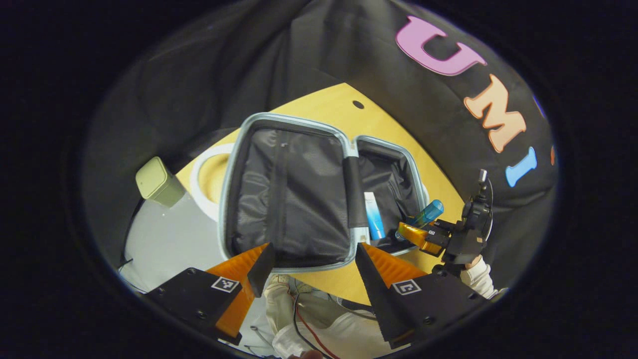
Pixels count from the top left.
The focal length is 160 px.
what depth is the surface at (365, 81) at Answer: 0.557 meters
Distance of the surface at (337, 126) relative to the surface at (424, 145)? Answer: 0.478 meters
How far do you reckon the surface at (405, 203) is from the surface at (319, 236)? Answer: 0.284 meters
